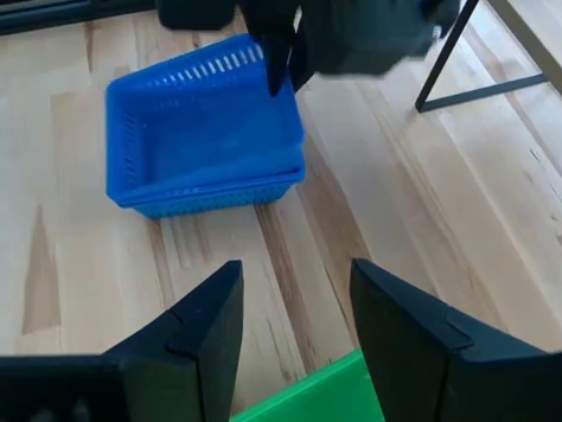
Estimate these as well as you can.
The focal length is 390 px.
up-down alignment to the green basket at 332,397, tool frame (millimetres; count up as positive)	-181
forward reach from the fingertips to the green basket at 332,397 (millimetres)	128
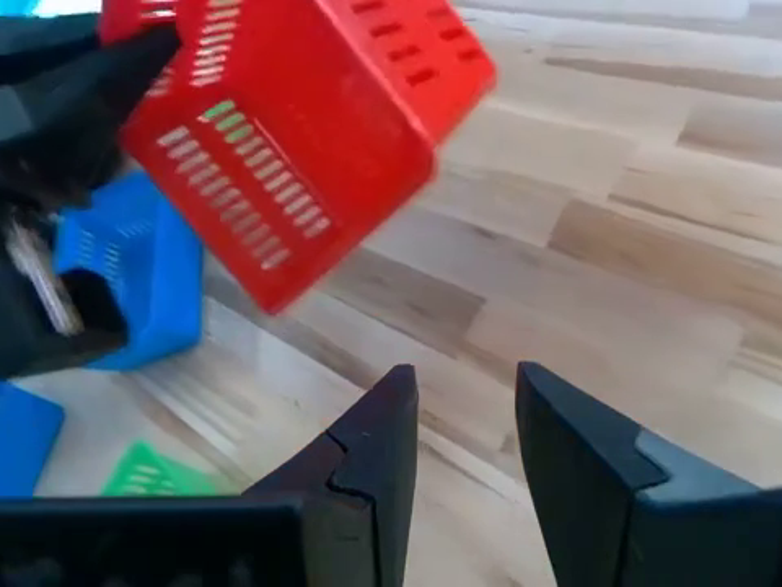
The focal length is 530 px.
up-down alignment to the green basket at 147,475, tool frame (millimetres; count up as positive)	-171
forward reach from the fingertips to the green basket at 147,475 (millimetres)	179
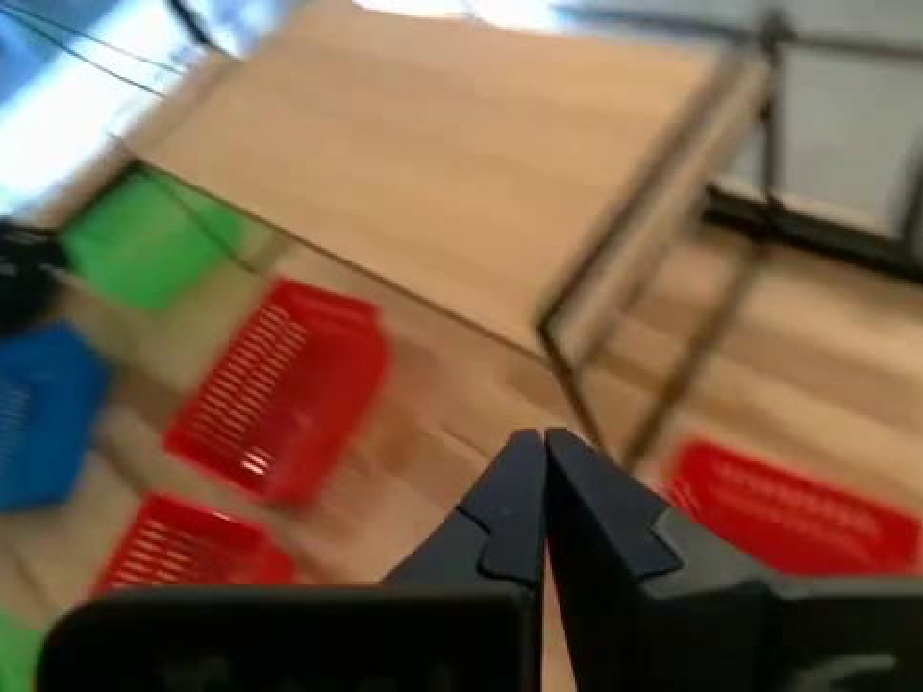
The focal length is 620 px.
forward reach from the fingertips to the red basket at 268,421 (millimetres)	340
